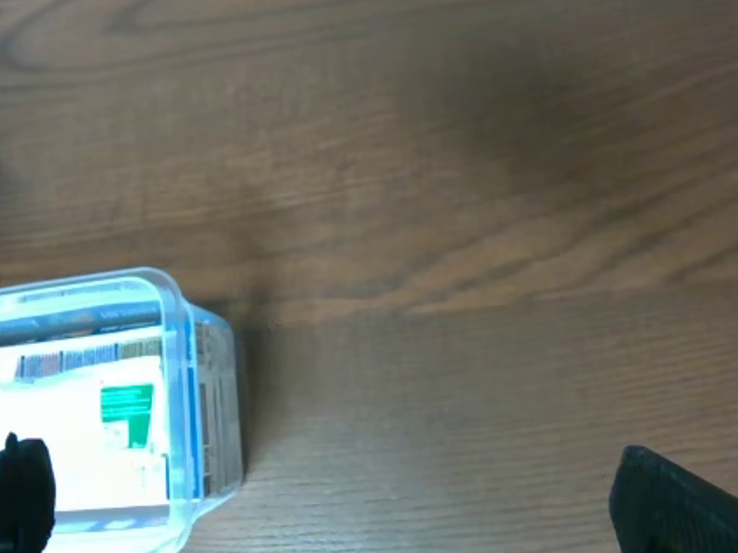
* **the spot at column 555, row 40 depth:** 35.5 centimeters
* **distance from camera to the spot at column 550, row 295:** 32.6 centimeters
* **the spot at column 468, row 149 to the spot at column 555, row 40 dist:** 8.6 centimeters
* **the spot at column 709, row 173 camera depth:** 32.5 centimeters
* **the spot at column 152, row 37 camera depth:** 40.5 centimeters
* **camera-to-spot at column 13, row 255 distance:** 39.0 centimeters
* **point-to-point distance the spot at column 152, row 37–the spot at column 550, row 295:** 33.0 centimeters
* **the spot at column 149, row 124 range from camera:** 39.2 centimeters
